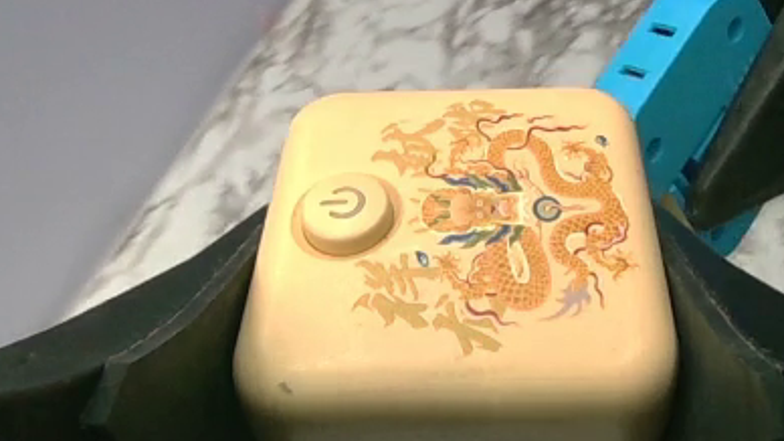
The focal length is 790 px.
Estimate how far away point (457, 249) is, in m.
0.107
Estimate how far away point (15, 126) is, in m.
0.646
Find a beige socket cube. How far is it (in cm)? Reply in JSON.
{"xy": [455, 353], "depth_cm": 9.6}
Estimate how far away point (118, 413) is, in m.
0.070
